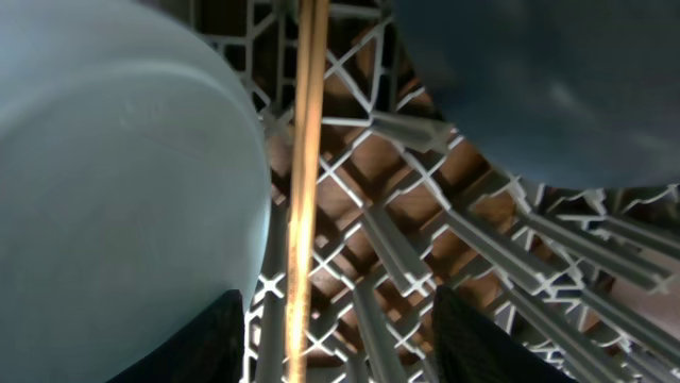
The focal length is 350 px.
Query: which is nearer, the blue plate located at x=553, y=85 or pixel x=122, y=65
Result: Pixel x=122, y=65.
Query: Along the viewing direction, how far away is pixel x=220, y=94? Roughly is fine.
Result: Approximately 7 cm.
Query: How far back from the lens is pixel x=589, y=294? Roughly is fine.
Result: Approximately 23 cm.
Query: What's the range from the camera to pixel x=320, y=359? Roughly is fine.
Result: Approximately 24 cm.
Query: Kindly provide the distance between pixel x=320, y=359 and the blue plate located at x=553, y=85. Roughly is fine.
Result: Approximately 21 cm.
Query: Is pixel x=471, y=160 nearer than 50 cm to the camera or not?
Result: Yes.
